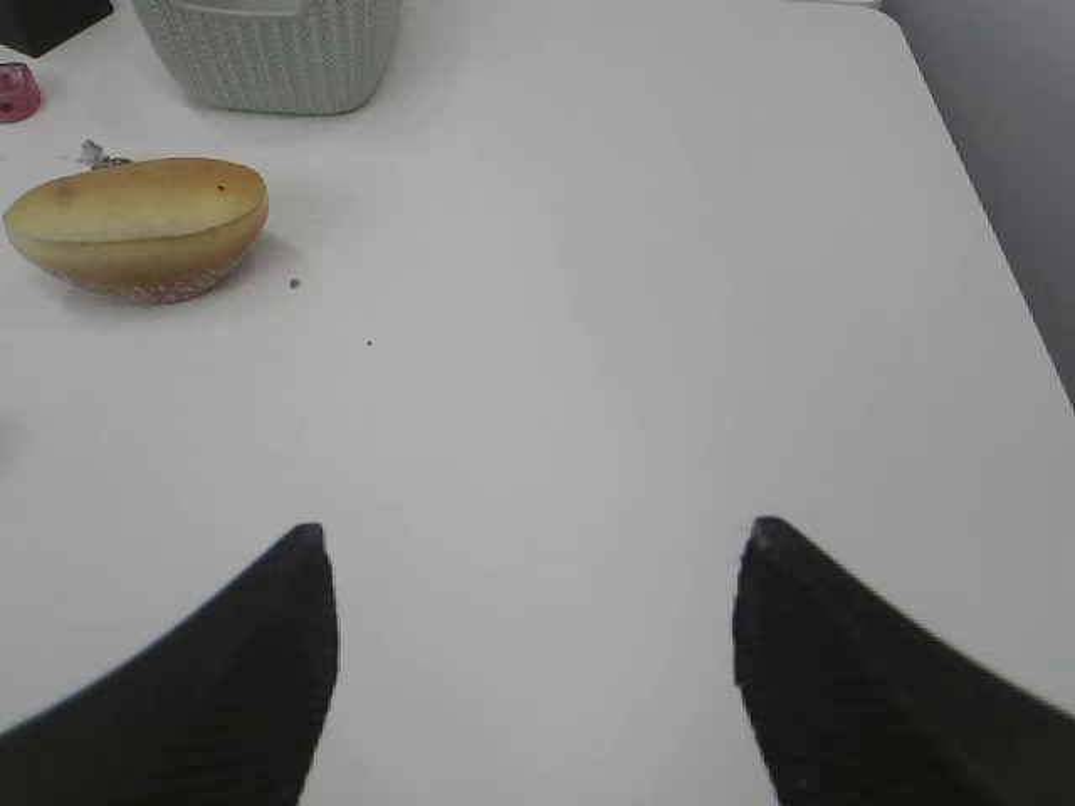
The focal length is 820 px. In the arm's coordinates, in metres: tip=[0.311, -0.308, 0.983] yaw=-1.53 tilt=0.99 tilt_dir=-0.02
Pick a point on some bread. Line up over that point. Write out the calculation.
Bread: pixel (140, 227)
Going straight down, the gripper lands at: (476, 753)
Error right in the image ≈ -0.161 m
Error up in the image ≈ 0.222 m
Image right, in the arm's axes = (cos(yaw), sin(yaw)) = (cos(-1.53), sin(-1.53)) = (0.041, -0.999)
Image up, in the arm's axes = (-sin(yaw), cos(yaw)) = (0.999, 0.041)
Move = error right · image right + error up · image up = -0.161 · (0.041, -0.999) + 0.222 · (0.999, 0.041) = (0.215, 0.170) m
Goal = tip + move = (0.311, -0.308) + (0.215, 0.170) = (0.526, -0.138) m
Length of the move = √(0.215² + 0.170²) = 0.274 m
Lined up to begin with (within 0.02 m)? 0.274 ≥ 0.02, so no
